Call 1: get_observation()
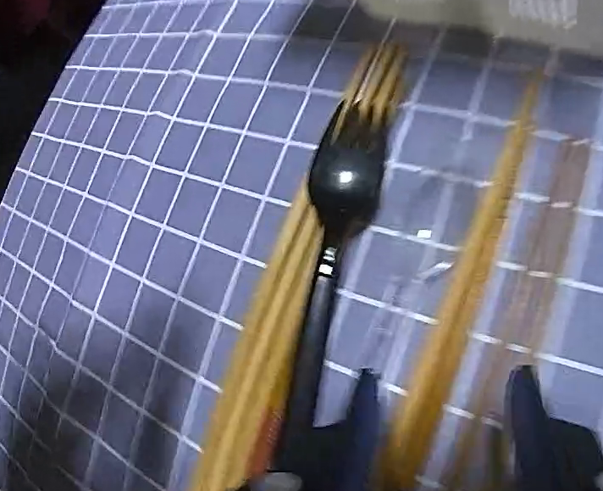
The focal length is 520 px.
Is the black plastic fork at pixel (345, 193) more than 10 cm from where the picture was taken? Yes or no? Yes
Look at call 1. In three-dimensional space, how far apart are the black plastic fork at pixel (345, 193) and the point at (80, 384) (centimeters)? 17.5 cm
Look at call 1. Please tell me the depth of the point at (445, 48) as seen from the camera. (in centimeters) 21.6 cm
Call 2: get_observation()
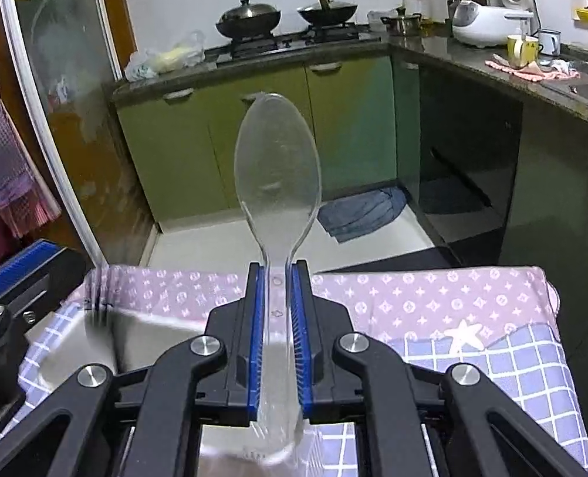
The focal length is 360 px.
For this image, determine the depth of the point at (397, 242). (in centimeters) 157.6 cm
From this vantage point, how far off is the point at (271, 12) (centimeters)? 142.5 cm
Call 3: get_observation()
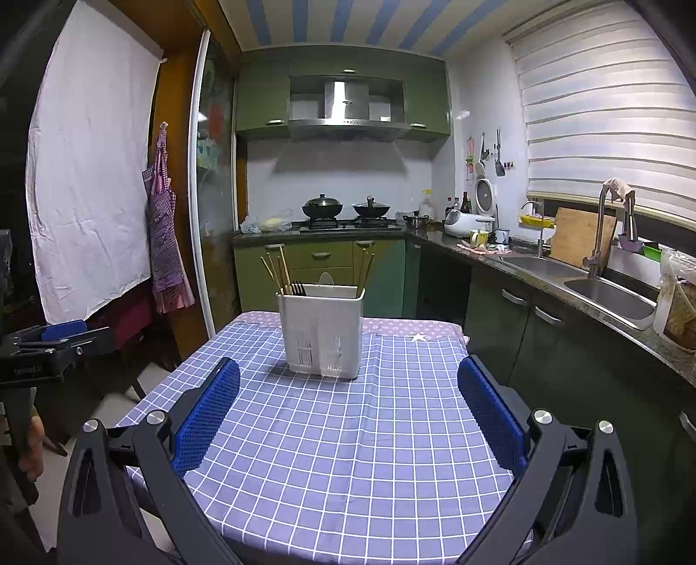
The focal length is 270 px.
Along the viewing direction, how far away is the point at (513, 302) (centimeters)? 80.6 cm
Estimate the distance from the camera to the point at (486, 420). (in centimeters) 8.0 cm
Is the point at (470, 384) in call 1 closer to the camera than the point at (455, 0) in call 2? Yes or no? Yes
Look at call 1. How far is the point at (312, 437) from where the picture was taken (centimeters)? 9.8 cm
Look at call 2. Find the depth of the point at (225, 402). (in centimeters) 7.1 cm
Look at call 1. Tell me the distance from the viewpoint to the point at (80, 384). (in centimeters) 25.5 cm
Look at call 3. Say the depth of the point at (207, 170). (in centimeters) 135.2 cm
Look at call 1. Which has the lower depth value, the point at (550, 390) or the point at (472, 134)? The point at (550, 390)
